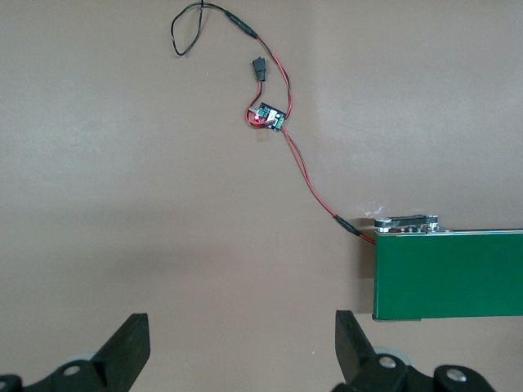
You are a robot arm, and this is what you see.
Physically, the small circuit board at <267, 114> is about 50 mm in length.
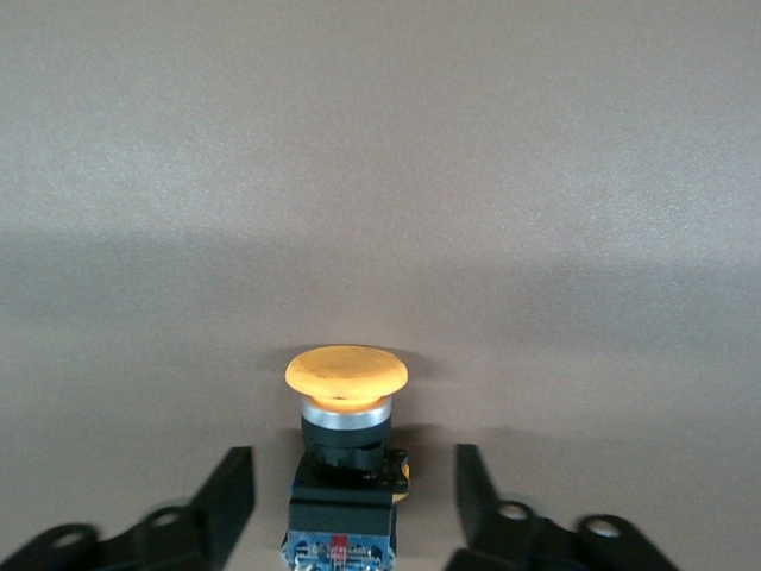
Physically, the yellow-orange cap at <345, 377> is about 39 mm in length.
